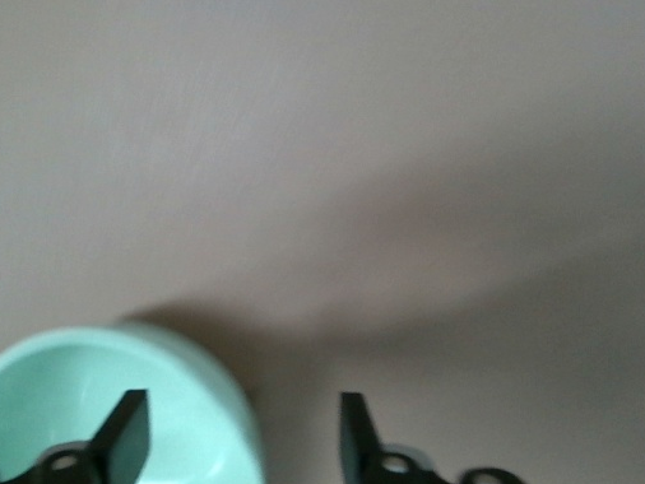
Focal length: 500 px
To center the gripper on the green bowl at pixel (x=35, y=413), go left or right? left
Need depth of the green bowl at pixel (x=35, y=413) from the camera. approx. 23.2 cm
